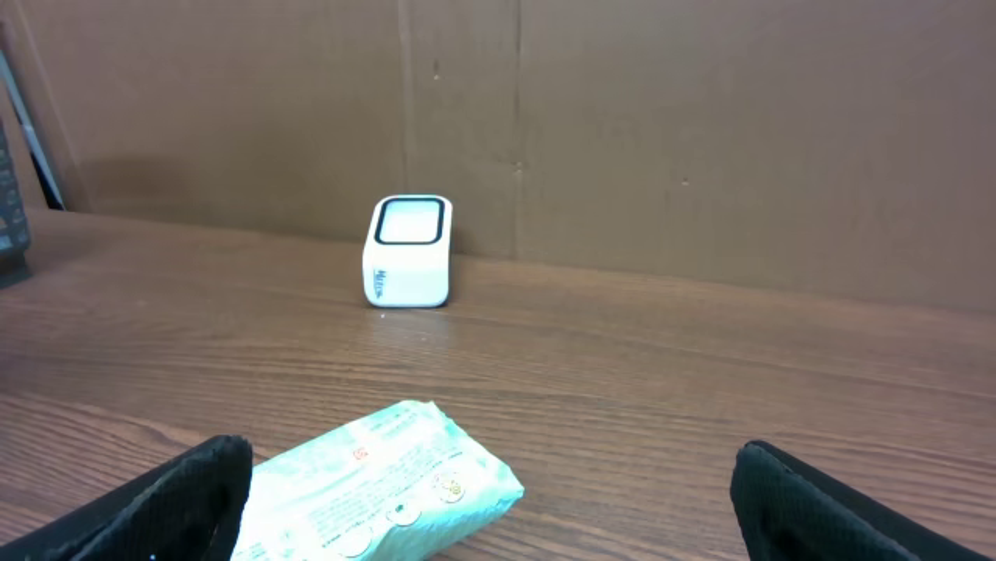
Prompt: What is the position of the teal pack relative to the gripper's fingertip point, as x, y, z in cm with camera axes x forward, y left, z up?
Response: (9.2, 4.0, -4.4)

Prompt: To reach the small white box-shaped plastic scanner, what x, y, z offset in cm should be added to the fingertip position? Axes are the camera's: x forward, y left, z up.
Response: (42.7, 8.9, 6.4)

